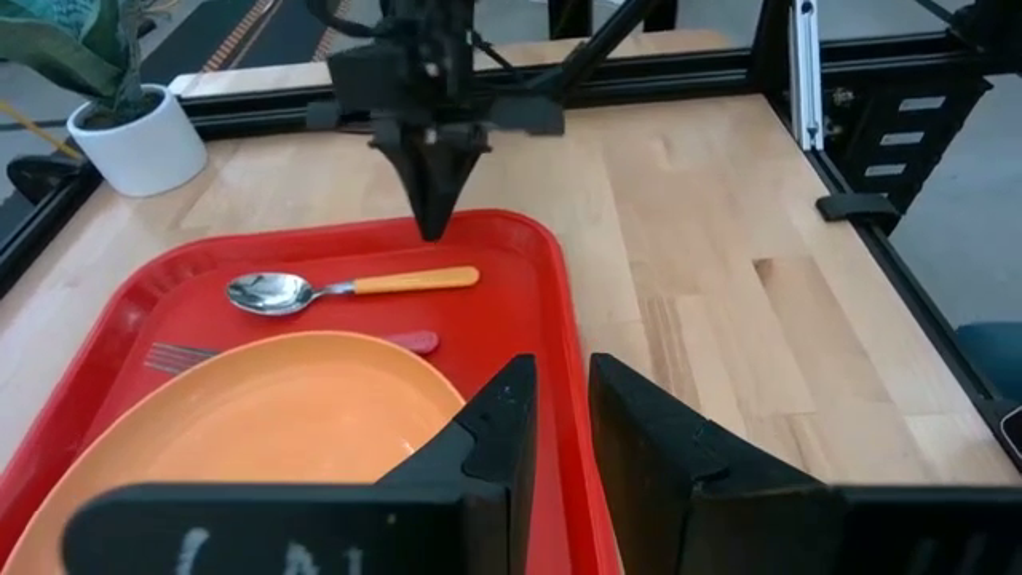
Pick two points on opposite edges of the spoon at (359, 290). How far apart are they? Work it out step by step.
True size ≈ 17.4 cm
Edge pixels: (229, 295), (449, 288)
Size in the image = √((449 − 229)² + (295 − 288)²) = 220 px
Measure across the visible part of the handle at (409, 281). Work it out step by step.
True size ≈ 9.5 cm
Edge pixels: (355, 287), (477, 275)
Size in the image = √((477 − 355)² + (287 − 275)²) = 123 px
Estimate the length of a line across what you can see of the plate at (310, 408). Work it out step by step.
True size ≈ 21.9 cm
Edge pixels: (55, 487), (441, 374)
Size in the image = √((441 − 55)² + (487 − 374)²) = 402 px
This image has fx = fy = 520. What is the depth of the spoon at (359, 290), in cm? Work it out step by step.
Distance from the camera = focal length × true size / size in the image = 520 × 17.4 / 220 = 41.1 cm
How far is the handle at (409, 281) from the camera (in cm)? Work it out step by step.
Distance from the camera = focal length × true size / size in the image = 520 × 9.5 / 123 = 40.2 cm
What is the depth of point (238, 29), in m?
2.920
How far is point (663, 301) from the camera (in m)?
0.380
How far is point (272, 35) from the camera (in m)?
2.812
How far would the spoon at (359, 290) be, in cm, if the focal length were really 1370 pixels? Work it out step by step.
Distance from the camera = focal length × true size / size in the image = 1370 × 17.4 / 220 = 108.4 cm
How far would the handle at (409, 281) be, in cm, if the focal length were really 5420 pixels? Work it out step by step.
Distance from the camera = focal length × true size / size in the image = 5420 × 9.5 / 123 = 418.6 cm
